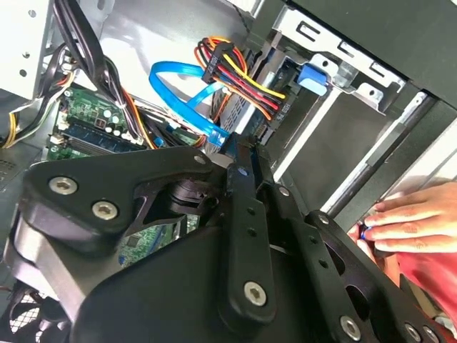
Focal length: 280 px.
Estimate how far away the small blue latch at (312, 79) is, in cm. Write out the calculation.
Actual span ≈ 1.6 cm
Edges: (300, 72), (325, 86)
Apparent span = sqrt((325 - 300)^2 + (86 - 72)^2) = 29 px
Distance = focal length * actual span / apparent span = 280 * 1.6 / 29 = 15.4 cm
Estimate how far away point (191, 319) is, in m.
0.059
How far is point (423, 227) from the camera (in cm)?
36.2
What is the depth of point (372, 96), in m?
0.169
